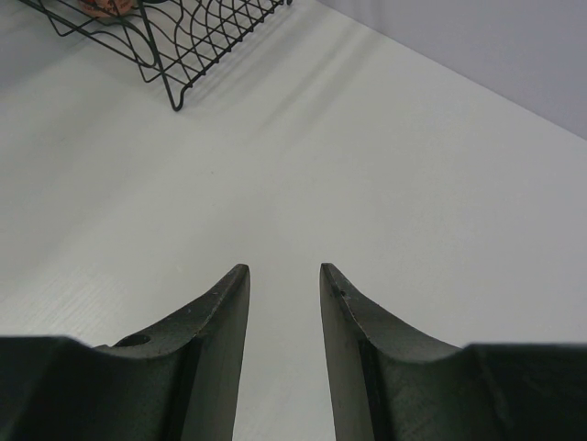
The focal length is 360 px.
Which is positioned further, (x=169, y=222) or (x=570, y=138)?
(x=570, y=138)

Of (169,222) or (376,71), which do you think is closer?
(169,222)

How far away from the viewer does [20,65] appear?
44.4cm

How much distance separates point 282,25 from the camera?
1.754 feet

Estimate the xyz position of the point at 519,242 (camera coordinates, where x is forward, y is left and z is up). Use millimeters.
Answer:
(393, -250, -20)

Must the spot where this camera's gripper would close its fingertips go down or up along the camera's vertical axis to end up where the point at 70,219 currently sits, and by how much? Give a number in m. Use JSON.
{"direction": "up", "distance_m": 0.025}

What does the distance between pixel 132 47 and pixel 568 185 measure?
1.908 ft

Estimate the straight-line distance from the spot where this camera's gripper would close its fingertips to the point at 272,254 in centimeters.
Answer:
21.1

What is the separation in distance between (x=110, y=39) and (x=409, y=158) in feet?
1.395

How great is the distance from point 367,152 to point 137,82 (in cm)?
30.2

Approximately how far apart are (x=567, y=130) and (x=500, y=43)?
0.493ft

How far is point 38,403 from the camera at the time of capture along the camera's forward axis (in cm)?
3.0

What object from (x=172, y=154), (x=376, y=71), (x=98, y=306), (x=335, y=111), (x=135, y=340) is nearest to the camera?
(x=135, y=340)

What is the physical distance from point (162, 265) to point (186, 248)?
2.8 cm

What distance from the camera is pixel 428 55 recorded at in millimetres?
513

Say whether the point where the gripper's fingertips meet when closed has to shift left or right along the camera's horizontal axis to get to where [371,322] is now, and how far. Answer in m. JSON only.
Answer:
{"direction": "right", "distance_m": 0.023}

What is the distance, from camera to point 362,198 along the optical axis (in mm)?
400

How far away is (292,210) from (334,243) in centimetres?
5.7

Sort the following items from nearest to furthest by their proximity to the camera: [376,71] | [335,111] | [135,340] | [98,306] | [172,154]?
1. [135,340]
2. [98,306]
3. [172,154]
4. [335,111]
5. [376,71]

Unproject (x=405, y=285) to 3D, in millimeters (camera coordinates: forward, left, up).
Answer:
(356, -112, -61)

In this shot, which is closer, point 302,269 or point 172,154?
point 302,269

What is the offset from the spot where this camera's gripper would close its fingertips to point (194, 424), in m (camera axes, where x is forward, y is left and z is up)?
(-0.082, 0.015, -0.017)

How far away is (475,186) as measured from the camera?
0.424 metres

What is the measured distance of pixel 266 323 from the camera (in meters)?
0.326

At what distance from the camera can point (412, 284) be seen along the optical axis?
0.358 metres

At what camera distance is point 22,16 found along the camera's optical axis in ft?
1.595

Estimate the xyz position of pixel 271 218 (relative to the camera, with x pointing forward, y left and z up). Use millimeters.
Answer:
(378, 23, 6)
